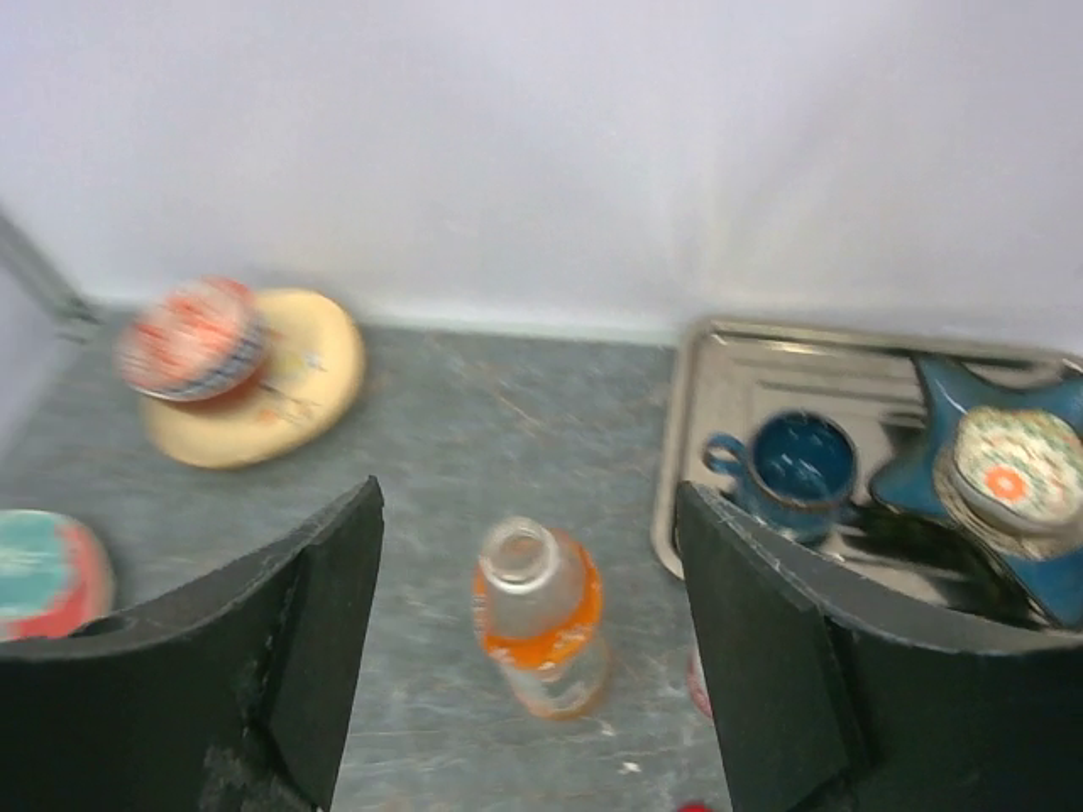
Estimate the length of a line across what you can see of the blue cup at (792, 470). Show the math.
True size ≈ 8.1 cm
Opposite edges: (754, 432), (840, 518)
Size in the image = √((840 - 754)² + (518 - 432)²) = 122 px
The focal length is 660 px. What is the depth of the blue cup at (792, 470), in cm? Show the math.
Depth = focal length × true size / size in the image = 660 × 8.1 / 122 = 43.8 cm
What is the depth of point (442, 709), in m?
0.443
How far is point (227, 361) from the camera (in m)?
0.533
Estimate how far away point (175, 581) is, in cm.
51.6
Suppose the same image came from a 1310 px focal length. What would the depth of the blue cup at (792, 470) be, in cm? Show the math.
Depth = focal length × true size / size in the image = 1310 × 8.1 / 122 = 87.0 cm
